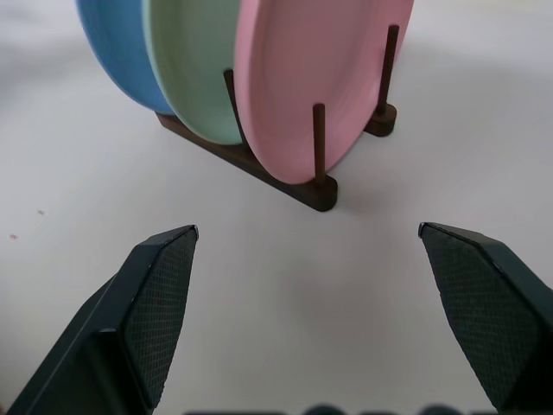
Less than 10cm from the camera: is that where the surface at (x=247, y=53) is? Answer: no
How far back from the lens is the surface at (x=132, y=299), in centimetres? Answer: 6.3cm
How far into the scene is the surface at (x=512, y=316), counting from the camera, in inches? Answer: 2.6in
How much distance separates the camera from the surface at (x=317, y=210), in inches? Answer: 10.6in
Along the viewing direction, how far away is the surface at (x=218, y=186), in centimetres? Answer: 29.6cm
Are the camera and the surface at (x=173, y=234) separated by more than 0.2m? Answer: no
